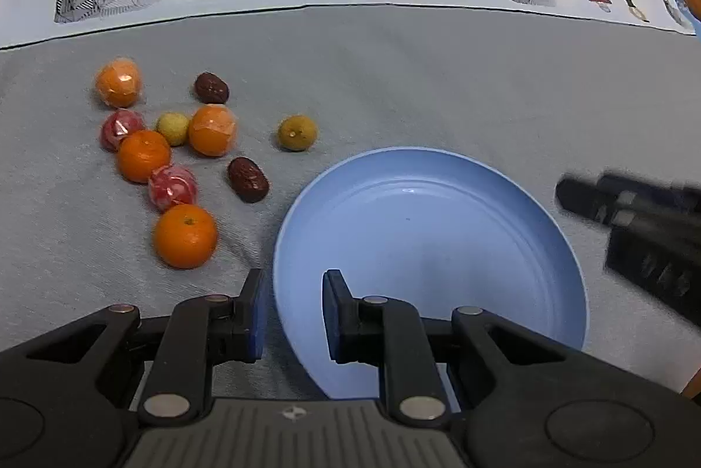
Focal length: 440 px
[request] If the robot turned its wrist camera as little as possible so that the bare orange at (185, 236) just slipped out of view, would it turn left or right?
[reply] Right
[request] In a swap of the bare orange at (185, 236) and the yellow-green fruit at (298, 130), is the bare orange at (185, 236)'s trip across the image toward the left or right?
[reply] Right
